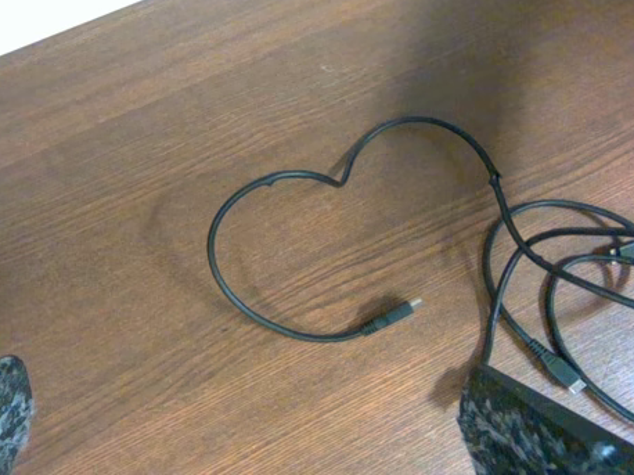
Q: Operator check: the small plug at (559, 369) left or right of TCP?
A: right
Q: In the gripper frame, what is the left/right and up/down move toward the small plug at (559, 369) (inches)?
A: 9 to the right; 7 down
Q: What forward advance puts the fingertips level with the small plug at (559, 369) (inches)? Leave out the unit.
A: 7
